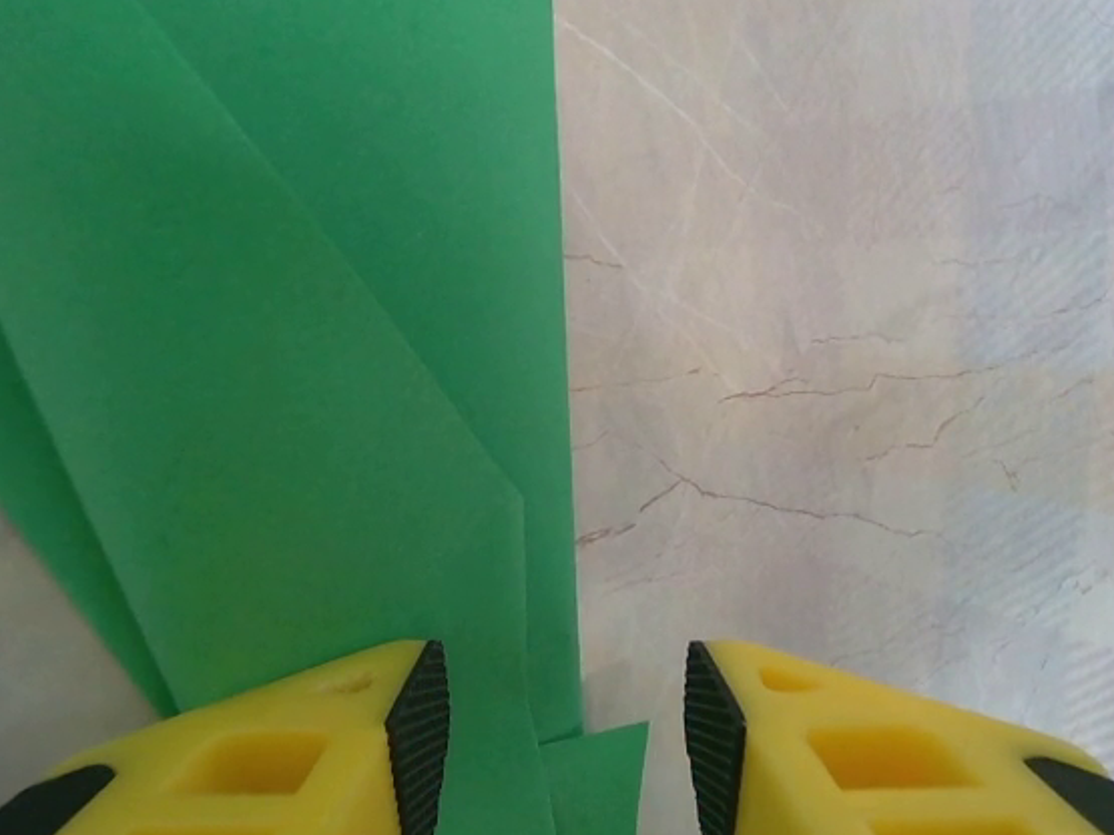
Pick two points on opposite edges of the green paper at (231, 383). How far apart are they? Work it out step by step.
Actual span ≈ 3.4 cm
Edge pixels: (65, 467), (381, 309)
Apparent span = √((381 - 65)² + (467 - 309)²) = 353 px
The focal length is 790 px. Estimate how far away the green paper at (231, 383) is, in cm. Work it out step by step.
Depth = focal length · actual span / apparent span = 790 · 3.4 / 353 = 7.6 cm
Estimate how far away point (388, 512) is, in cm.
9.0
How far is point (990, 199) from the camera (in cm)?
19.3
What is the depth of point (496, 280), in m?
0.098
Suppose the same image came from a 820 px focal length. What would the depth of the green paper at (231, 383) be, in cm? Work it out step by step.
Depth = focal length · actual span / apparent span = 820 · 3.4 / 353 = 7.9 cm
